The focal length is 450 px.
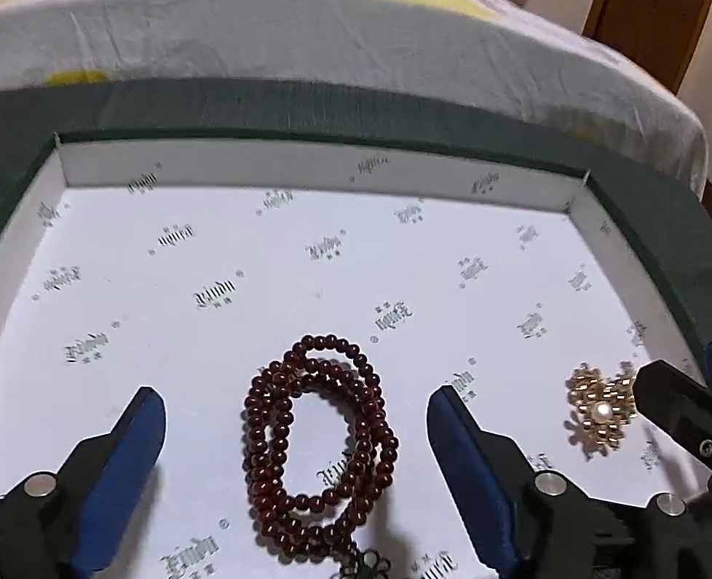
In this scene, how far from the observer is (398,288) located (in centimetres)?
20.6

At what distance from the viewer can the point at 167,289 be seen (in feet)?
0.587

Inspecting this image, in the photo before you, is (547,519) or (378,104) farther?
(378,104)

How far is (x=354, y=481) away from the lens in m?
0.131

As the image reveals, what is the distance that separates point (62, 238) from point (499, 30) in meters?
0.437

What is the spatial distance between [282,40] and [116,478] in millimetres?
407

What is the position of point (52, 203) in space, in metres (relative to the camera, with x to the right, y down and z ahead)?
(-0.157, -0.045, 0.191)

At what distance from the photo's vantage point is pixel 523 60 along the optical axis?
1.350 feet

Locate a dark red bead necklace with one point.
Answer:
(319, 452)

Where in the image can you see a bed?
(225, 8)

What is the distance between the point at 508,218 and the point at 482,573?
201 mm

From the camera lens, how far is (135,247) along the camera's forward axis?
19.1cm

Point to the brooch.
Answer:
(600,412)

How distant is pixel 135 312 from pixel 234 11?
1.091ft

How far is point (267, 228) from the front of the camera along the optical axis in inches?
8.50

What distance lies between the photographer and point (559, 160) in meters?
0.379

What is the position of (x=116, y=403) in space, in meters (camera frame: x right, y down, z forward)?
(-0.084, 0.042, 0.140)

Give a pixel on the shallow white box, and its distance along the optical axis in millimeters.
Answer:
[225, 161], 222 millimeters

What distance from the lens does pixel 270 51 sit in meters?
0.379

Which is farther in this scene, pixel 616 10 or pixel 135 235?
pixel 616 10

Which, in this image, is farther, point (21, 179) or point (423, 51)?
point (423, 51)
